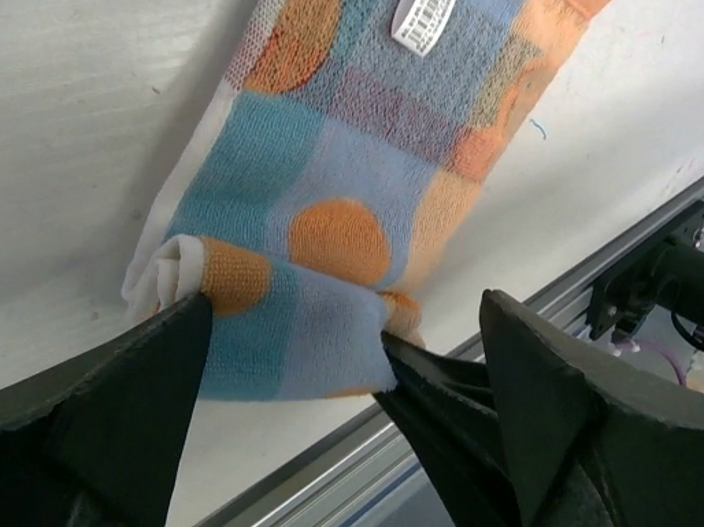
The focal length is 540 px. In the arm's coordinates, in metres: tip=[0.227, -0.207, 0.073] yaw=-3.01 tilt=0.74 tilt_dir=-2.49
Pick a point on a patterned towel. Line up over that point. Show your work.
Patterned towel: at (322, 184)
Going straight down, the gripper lands at: (256, 221)
Error right in the image ≈ 0.026 m
Error up in the image ≈ 0.007 m
Image right, in the arm's axes = (cos(yaw), sin(yaw)) = (cos(-3.01), sin(-3.01)) = (-0.991, -0.131)
Image up, in the arm's axes = (-sin(yaw), cos(yaw)) = (0.131, -0.991)
Move = error right × image right + error up × image up = 0.026 × (-0.991, -0.131) + 0.007 × (0.131, -0.991) = (-0.025, -0.010) m
Goal = tip + move = (0.227, -0.207) + (-0.025, -0.010) = (0.202, -0.217) m
Distance to move = √((-0.025)² + (-0.010)²) = 0.027 m
Already lined up (within 0.02 m)? 0.027 ≥ 0.02, so no
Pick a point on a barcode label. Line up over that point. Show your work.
Barcode label: at (423, 13)
Going straight down, the gripper lands at: (256, 221)
Error right in the image ≈ 0.068 m
Error up in the image ≈ 0.064 m
Image right, in the arm's axes = (cos(yaw), sin(yaw)) = (cos(-3.01), sin(-3.01)) = (-0.991, -0.131)
Image up, in the arm's axes = (-sin(yaw), cos(yaw)) = (0.131, -0.991)
Move = error right × image right + error up × image up = 0.068 × (-0.991, -0.131) + 0.064 × (0.131, -0.991) = (-0.059, -0.072) m
Goal = tip + move = (0.227, -0.207) + (-0.059, -0.072) = (0.168, -0.279) m
Distance to move = √((-0.059)² + (-0.072)²) = 0.093 m
Already lined up (within 0.02 m)? 0.093 ≥ 0.02, so no
